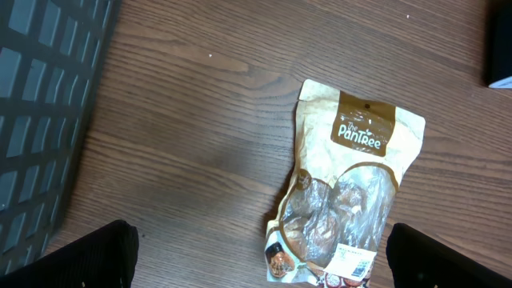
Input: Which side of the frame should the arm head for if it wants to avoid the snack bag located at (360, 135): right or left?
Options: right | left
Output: left
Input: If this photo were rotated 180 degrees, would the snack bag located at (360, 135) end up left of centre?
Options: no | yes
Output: yes
